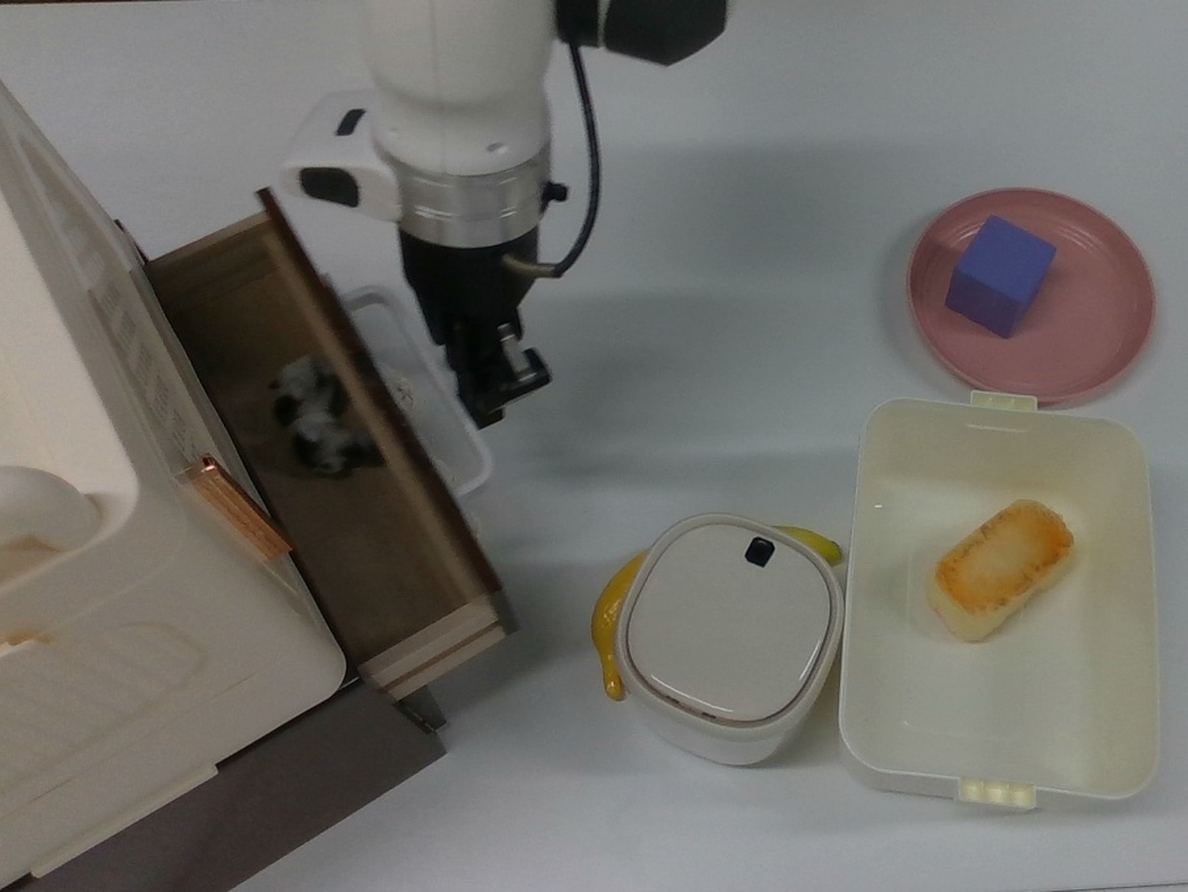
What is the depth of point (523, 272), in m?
0.638
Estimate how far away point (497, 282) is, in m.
0.627
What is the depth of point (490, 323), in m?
0.650
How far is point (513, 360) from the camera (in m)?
0.661
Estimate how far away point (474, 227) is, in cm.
58.1
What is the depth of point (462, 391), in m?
0.753
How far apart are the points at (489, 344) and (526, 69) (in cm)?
18.4
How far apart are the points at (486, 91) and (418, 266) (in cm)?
13.4
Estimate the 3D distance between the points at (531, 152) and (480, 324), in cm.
12.7
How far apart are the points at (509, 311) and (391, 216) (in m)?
0.088
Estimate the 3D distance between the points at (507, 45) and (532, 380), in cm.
20.9
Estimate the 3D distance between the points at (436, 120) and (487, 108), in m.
0.024
